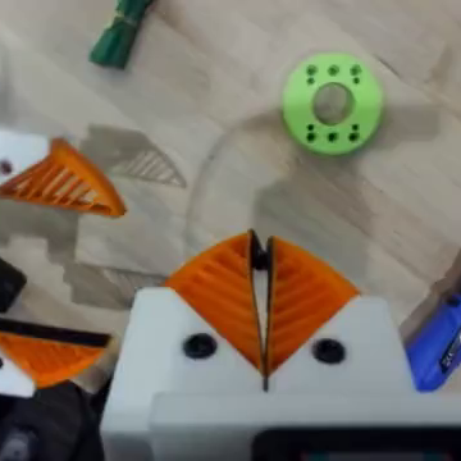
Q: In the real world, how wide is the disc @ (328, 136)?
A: Just about 86 mm.
